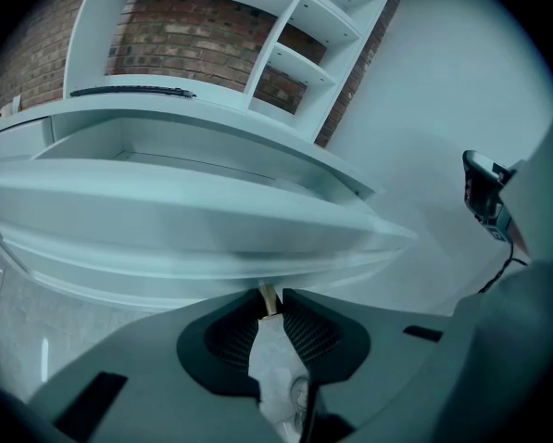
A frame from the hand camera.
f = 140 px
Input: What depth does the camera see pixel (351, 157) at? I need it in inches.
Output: 27.8 inches
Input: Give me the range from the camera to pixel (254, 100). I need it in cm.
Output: 51.2 centimetres
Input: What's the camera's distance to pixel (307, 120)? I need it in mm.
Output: 523 millimetres
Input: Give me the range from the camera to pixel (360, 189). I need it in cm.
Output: 33.0 centimetres
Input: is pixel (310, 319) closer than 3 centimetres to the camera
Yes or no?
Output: no
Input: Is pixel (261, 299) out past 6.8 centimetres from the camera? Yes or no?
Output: yes
